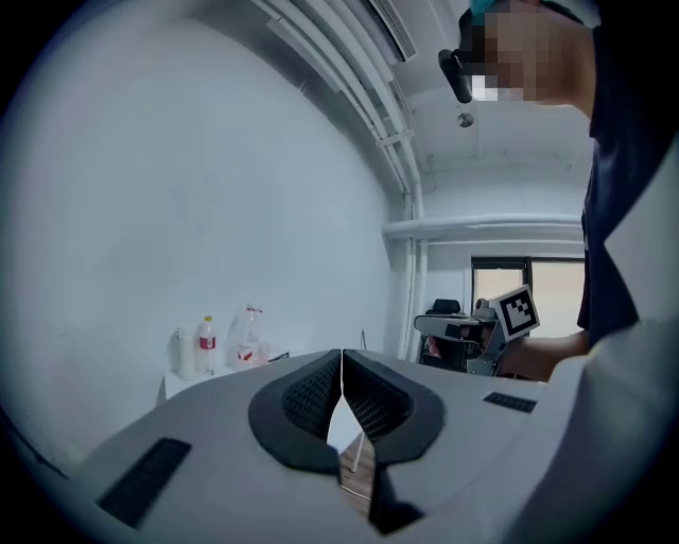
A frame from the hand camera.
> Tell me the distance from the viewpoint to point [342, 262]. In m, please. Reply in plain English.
It's 1.34 m away.
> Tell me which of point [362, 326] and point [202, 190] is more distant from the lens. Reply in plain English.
That's point [362, 326].
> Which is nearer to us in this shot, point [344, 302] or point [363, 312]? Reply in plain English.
Point [344, 302], I think.
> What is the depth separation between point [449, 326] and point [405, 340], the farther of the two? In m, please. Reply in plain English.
About 1.77 m further away.
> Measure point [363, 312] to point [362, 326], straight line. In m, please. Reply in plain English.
Approximately 0.15 m.
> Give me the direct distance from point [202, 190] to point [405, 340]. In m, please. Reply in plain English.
~2.44 m
